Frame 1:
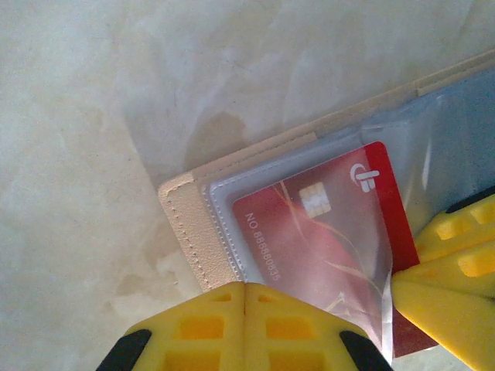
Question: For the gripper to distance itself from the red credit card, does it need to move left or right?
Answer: left

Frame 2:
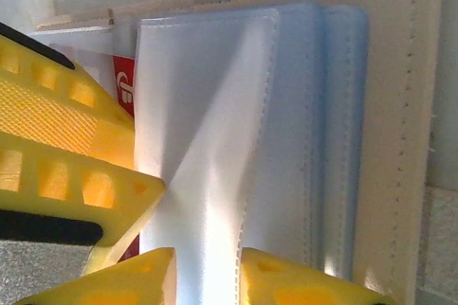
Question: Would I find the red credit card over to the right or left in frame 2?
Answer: left

